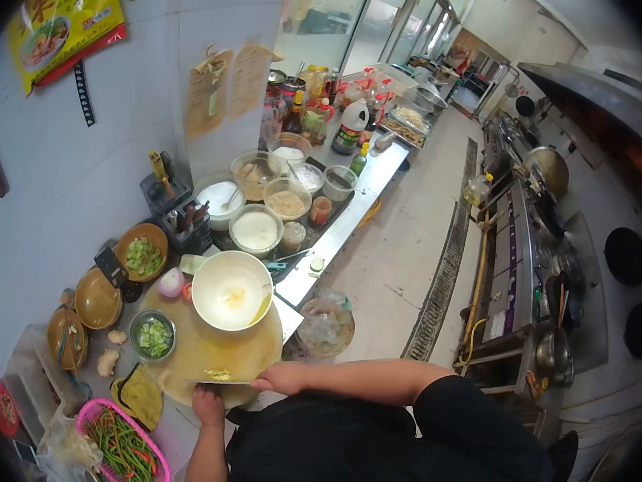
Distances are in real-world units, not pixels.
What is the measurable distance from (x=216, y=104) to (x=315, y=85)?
0.690 metres

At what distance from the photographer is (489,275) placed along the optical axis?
2063 millimetres

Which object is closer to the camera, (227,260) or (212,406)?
(212,406)

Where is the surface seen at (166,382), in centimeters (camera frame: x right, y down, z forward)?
(-40.2, 37.2, 47.5)

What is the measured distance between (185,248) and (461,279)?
2.181 m

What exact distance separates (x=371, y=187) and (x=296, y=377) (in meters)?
0.847

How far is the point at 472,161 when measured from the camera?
337.0 cm

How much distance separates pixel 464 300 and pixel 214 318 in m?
2.070

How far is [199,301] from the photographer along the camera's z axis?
0.558 m

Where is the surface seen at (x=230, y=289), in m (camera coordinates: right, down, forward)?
(-0.254, 0.135, 0.652)

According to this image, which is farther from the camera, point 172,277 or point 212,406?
point 172,277

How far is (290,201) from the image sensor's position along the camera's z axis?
2.747 ft

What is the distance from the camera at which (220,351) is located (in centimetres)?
57.6

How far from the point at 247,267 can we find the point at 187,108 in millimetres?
451

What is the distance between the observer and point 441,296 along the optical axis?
1844mm

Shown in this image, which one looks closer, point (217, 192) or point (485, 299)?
point (217, 192)

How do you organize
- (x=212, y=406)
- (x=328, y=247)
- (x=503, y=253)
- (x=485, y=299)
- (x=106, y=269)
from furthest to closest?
(x=485, y=299), (x=503, y=253), (x=328, y=247), (x=106, y=269), (x=212, y=406)

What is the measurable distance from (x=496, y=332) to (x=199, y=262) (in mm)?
1681

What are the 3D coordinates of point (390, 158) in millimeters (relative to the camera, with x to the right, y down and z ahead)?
(379, -450, 1259)

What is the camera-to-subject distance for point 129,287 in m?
0.586

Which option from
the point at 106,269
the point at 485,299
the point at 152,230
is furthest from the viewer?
the point at 485,299

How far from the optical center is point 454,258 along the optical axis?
2.107 meters

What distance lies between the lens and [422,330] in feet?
5.385
